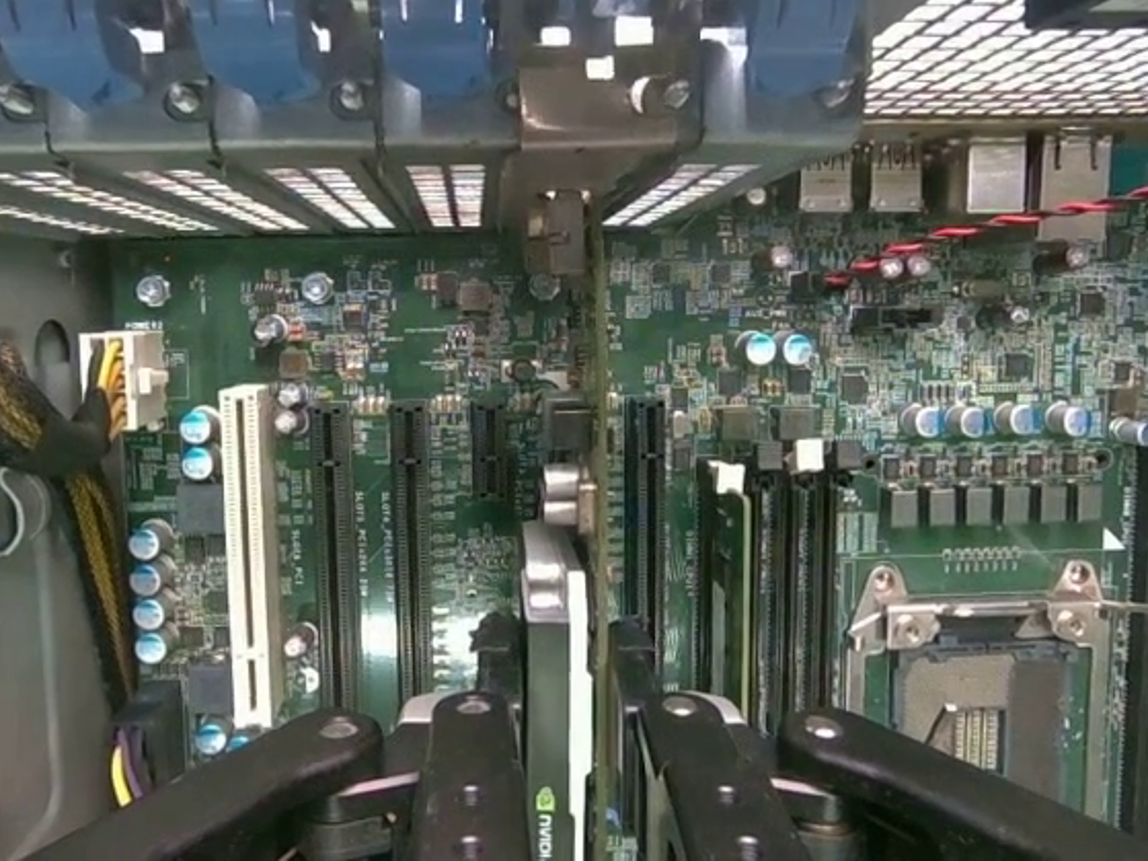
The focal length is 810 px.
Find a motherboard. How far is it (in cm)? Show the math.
Location: (873, 465)
Opposite edges: (125, 483), (1133, 511)
Span in pixels = √((1133 − 125)² + (511 − 483)²) = 1008 px
True span ≈ 27.6 cm
Depth = focal length × true span / span in pixels = 810 × 27.6 / 1008 = 22.2 cm
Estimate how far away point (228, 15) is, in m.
0.084
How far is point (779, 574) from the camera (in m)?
0.218
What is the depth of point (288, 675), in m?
0.214
